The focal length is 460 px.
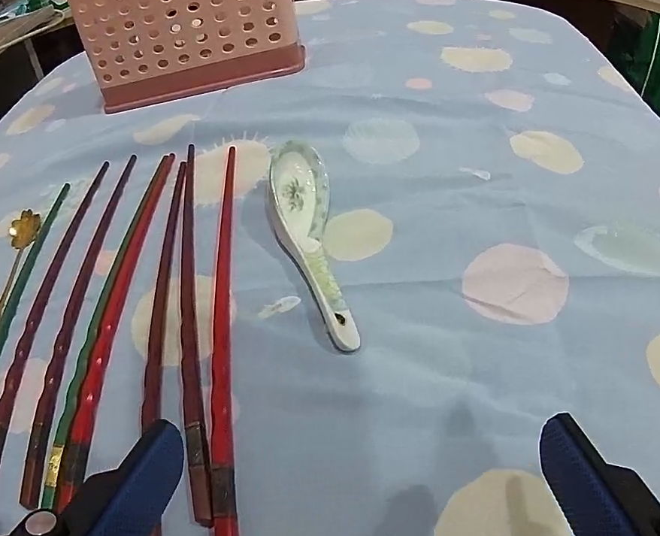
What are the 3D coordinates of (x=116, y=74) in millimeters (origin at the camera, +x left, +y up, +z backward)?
(186, 169, -348)

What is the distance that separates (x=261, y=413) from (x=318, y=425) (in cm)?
2.3

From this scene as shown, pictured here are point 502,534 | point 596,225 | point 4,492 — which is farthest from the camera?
point 596,225

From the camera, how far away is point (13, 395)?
18.8cm

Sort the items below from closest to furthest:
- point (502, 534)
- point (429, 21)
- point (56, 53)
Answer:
point (502, 534), point (429, 21), point (56, 53)

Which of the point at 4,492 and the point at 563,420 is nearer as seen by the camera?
the point at 563,420

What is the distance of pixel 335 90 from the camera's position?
1.069 feet

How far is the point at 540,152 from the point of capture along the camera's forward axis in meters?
0.257

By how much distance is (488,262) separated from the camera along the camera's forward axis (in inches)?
8.03

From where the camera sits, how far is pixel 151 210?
26.1 centimetres

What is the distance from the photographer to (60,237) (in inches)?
10.31

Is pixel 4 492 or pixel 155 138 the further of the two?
pixel 155 138

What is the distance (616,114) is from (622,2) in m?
0.401

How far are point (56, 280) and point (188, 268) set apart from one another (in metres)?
0.090

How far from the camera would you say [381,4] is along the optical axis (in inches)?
18.93

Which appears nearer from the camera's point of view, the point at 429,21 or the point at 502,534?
the point at 502,534

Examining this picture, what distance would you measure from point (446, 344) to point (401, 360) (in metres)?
0.019

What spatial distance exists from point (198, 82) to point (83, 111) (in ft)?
0.438

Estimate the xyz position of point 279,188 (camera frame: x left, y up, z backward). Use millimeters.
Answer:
(26, 41, -236)

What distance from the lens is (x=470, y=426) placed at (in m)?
0.156

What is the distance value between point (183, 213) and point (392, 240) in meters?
0.118

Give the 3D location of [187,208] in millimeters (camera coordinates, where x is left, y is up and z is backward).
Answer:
(81, 34, -255)

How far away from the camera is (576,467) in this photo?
8.6 centimetres
